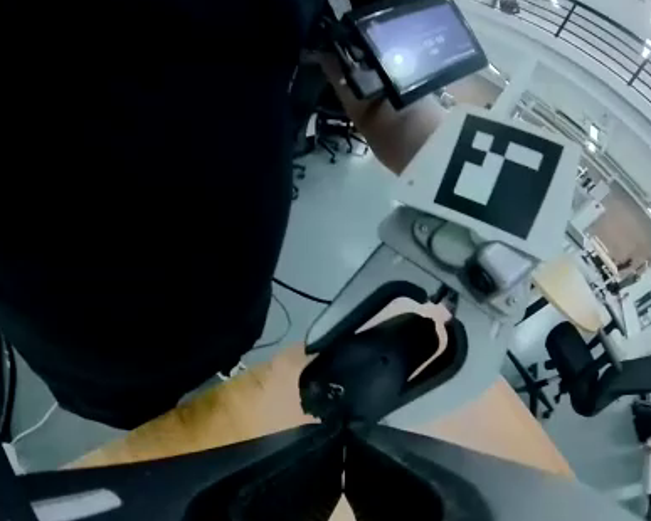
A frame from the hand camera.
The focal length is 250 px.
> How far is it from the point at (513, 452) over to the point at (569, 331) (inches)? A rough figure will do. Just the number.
53
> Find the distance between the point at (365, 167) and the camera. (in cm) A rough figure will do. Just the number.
306
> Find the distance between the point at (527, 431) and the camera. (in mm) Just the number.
429
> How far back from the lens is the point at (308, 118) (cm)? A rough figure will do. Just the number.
174
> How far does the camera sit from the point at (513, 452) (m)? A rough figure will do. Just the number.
0.38
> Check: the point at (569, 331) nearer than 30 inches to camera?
No
